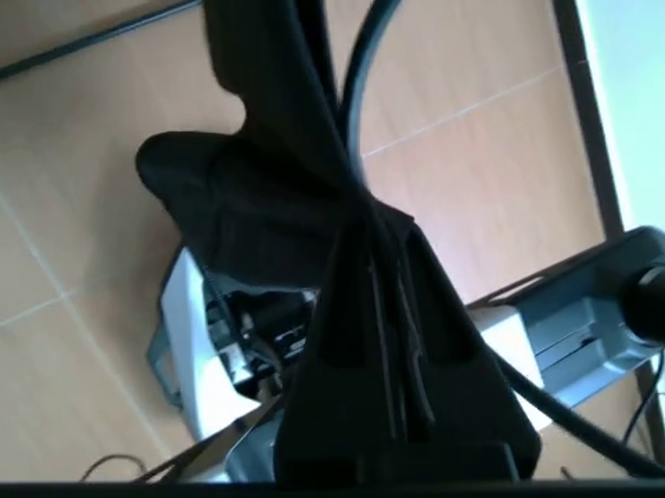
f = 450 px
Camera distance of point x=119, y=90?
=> about 110.8 cm
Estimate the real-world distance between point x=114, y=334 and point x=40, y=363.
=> about 18.1 cm
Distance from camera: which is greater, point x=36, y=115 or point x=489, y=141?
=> point x=489, y=141
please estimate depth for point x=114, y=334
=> about 118.9 cm
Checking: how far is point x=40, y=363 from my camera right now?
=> about 114.6 cm
